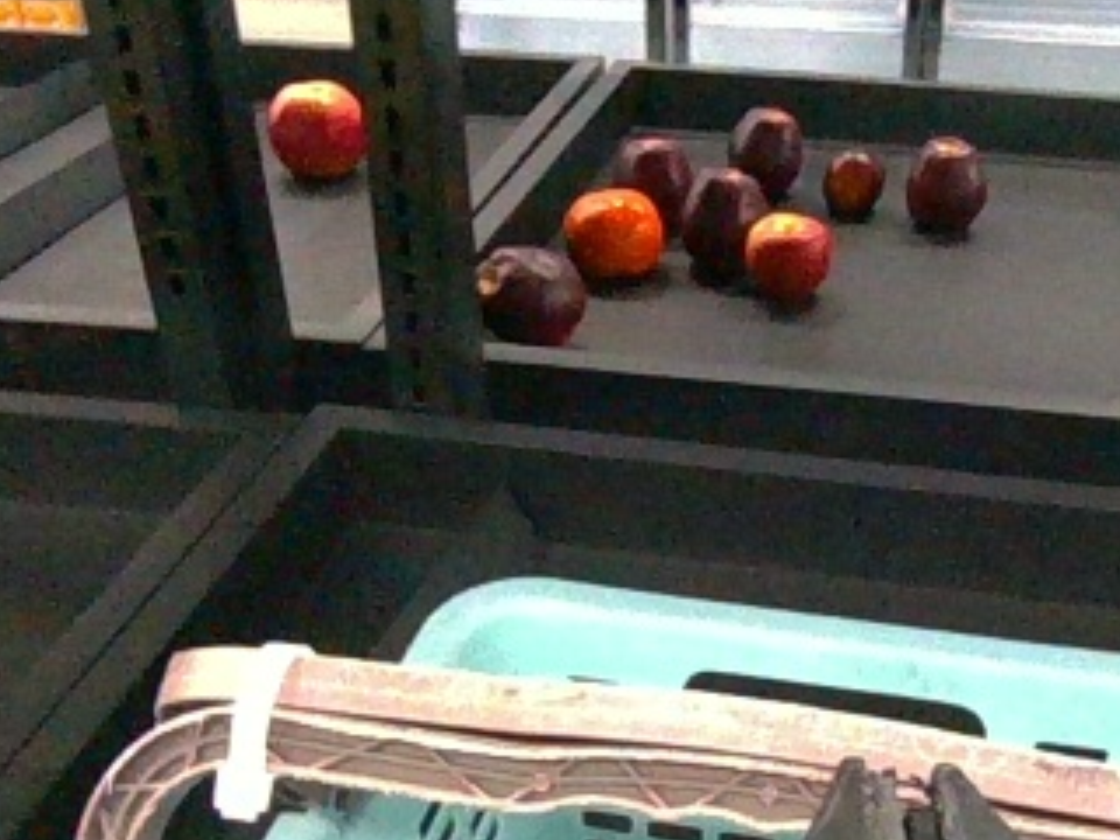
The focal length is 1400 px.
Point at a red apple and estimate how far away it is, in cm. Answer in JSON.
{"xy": [789, 246], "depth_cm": 126.8}
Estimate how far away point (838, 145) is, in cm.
166.6
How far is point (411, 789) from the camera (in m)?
0.283
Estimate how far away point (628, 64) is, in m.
1.612
